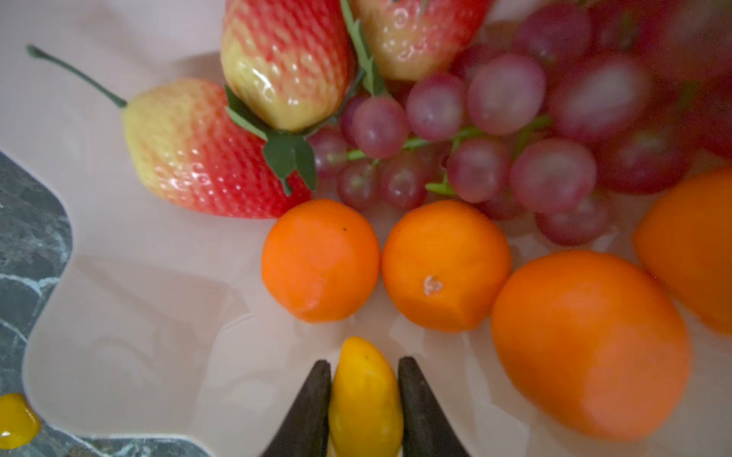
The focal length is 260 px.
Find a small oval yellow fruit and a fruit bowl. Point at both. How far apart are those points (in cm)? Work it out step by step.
Small oval yellow fruit: pixel (364, 413), depth ≈ 7.4 cm
Fruit bowl: pixel (166, 348), depth ≈ 9.2 cm
Gap in the image plane ≈ 7.2 cm
Depth gap = 9.2 − 7.4 = 1.8 cm
Distance = √(gap in the image plane² + depth gap²) = √(7.2² + 1.8²) = 7.4 cm
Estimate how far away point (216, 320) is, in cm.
10.2
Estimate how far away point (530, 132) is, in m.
0.067
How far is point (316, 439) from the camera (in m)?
0.067
